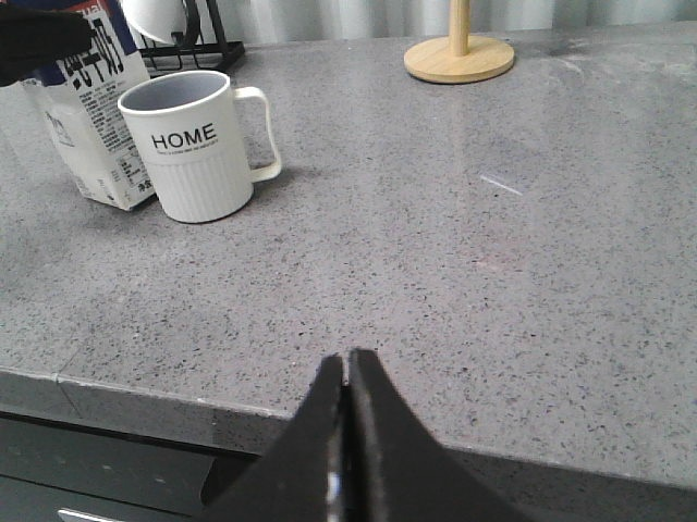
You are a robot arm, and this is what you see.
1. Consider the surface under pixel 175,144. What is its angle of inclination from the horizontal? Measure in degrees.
88°
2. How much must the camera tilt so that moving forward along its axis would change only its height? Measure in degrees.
52°
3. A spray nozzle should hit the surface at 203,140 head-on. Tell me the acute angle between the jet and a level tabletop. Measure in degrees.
1°
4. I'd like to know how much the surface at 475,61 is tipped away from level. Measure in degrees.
2°
